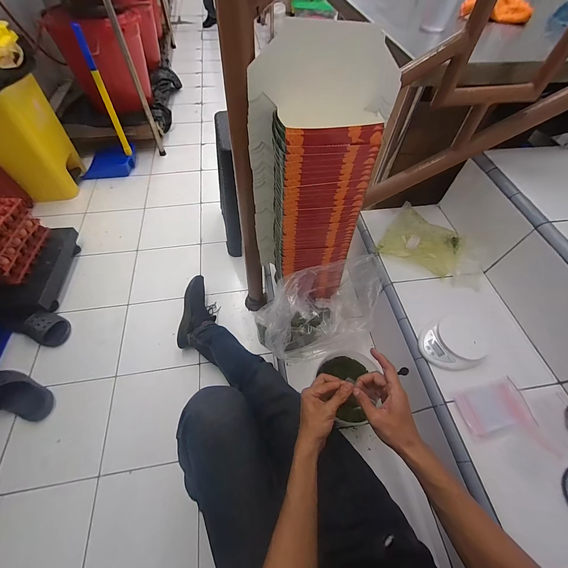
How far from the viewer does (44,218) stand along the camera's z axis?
132.5cm

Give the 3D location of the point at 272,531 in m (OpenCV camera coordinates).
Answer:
(-0.018, 0.377, 0.406)

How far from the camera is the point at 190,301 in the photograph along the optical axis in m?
1.00

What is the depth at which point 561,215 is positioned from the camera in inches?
33.64

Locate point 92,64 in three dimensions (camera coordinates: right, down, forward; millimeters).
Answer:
(-889, -1018, 1235)

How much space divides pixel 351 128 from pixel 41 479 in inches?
50.15

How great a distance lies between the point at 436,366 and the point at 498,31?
212.0 centimetres

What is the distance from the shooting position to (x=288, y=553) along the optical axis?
15.01 inches

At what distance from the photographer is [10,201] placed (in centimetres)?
101.8

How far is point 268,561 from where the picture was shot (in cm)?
38.2

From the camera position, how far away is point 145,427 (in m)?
0.91

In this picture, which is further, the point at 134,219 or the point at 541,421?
the point at 134,219

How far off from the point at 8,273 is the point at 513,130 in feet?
5.38

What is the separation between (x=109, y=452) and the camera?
0.86 meters

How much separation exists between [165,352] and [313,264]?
0.67m

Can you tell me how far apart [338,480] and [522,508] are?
0.30 metres

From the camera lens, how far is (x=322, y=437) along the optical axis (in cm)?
45.7

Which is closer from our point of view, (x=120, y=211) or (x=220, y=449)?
(x=220, y=449)

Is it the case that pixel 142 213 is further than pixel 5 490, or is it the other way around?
pixel 142 213

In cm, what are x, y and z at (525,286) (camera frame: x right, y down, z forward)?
(55.9, 0.5, 61.7)

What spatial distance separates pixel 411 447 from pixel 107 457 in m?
0.93

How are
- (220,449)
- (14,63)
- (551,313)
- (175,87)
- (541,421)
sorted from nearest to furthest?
1. (220,449)
2. (541,421)
3. (551,313)
4. (14,63)
5. (175,87)

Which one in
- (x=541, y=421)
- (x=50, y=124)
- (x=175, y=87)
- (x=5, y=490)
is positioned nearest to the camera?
(x=541, y=421)
